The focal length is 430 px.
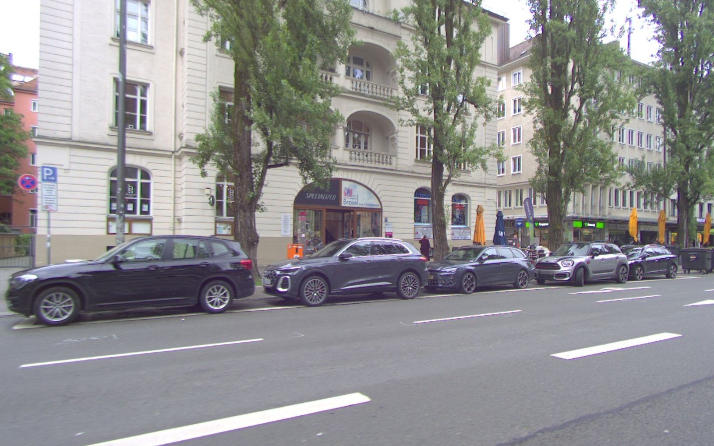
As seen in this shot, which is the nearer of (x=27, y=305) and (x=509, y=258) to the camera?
(x=27, y=305)

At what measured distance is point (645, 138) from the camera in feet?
145

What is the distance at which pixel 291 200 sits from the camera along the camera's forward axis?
2304 cm

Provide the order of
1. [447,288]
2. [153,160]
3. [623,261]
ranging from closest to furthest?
[447,288]
[623,261]
[153,160]

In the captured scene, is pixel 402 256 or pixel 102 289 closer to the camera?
pixel 102 289

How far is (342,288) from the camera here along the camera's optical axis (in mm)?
10784

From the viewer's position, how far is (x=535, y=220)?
3932 centimetres

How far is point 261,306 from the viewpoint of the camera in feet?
32.0

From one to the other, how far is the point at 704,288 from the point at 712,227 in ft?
121

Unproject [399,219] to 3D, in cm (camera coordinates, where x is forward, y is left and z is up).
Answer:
(2655, -259, 22)

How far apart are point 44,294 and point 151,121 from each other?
49.1 ft

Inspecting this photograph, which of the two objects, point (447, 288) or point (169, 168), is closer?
point (447, 288)

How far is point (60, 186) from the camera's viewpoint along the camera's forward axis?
61.9 ft

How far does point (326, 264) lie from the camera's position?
34.5 feet

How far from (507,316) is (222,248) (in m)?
6.19

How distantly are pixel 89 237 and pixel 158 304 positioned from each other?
39.9 ft

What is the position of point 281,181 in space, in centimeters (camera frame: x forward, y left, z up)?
(2264, 399, 208)

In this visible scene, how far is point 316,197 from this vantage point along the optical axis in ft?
78.0

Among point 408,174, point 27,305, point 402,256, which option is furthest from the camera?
point 408,174

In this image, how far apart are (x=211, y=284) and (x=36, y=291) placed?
3069mm

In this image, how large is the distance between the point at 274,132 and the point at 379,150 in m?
13.1

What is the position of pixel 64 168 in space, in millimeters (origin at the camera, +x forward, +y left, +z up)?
(18953, 12937, 2301)

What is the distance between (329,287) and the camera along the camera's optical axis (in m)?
10.7
